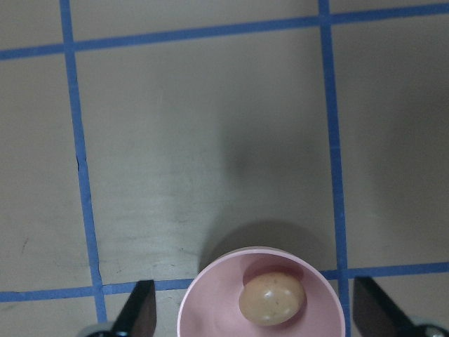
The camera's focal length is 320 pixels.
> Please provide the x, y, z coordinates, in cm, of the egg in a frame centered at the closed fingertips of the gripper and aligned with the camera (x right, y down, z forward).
(2.7, 5.6, 12.3)
